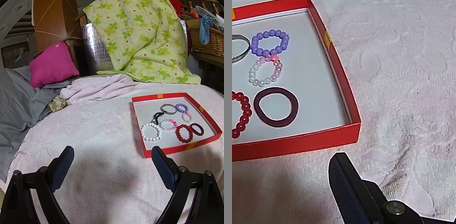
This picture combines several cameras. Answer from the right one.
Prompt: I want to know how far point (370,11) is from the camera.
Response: 43.8 cm

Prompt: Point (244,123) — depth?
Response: 25.5 cm

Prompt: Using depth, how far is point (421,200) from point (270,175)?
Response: 13.9 cm

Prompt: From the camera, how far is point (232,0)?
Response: 48.1 cm

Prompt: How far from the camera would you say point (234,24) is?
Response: 38.4 cm

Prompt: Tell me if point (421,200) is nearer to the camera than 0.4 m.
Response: yes

